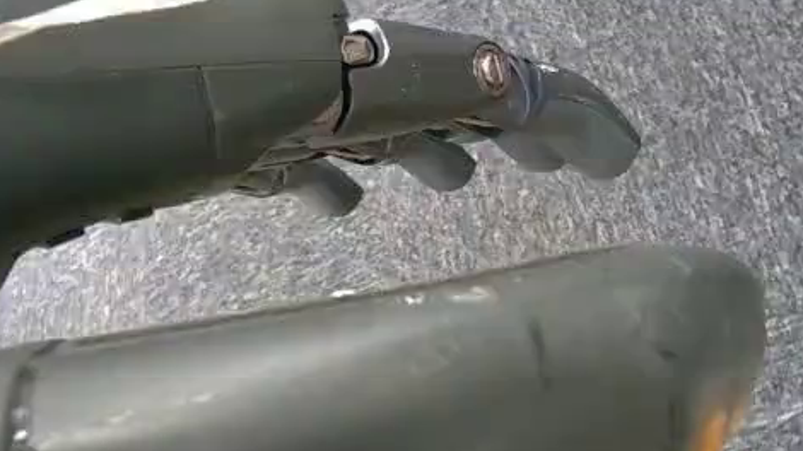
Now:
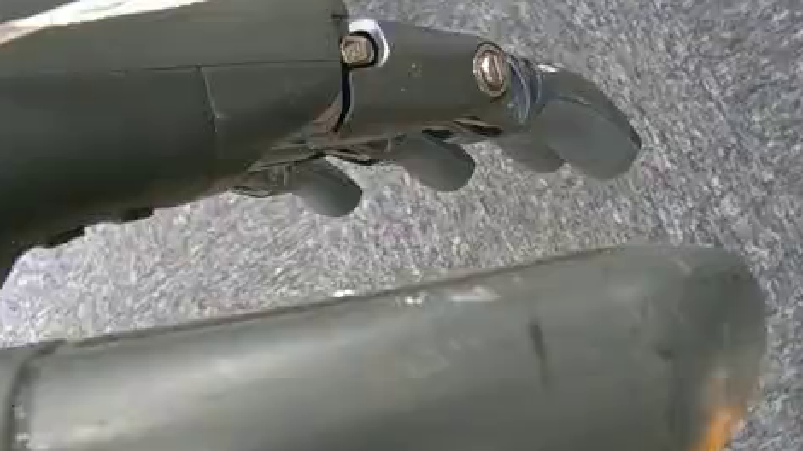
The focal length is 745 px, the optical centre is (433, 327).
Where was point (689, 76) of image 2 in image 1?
[793, 33]
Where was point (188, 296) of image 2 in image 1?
[241, 228]
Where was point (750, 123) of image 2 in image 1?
out of view
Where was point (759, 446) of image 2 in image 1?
out of view
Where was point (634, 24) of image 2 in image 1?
out of view
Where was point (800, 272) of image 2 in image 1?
out of view
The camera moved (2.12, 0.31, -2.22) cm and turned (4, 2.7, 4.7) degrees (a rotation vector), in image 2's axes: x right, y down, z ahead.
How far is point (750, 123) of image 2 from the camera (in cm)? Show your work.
Match in image 1: out of view, so can't triangulate
Estimated depth ≈ 63.7 cm
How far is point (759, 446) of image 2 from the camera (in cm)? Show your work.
Match in image 1: out of view, so can't triangulate
Estimated depth ≈ 56.0 cm
